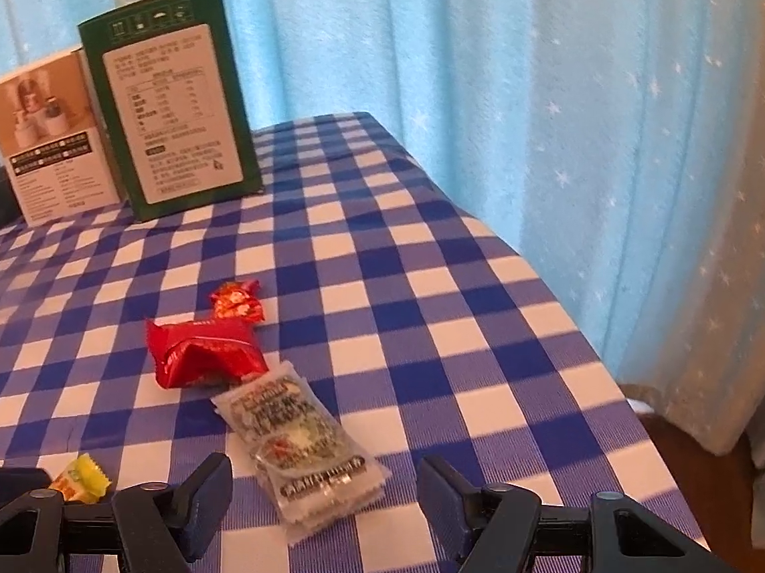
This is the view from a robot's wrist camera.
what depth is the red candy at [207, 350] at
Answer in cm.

24.6 cm

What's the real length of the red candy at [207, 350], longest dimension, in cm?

5.6 cm

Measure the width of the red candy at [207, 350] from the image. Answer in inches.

1.3 in

